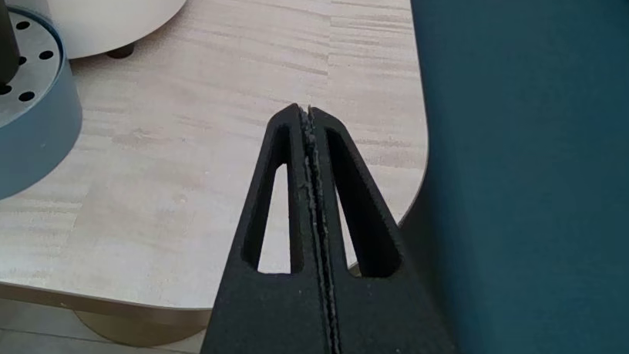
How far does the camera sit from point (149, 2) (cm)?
32.1
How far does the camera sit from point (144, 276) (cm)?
24.1
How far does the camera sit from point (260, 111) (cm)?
33.2
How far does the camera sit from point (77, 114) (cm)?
28.9
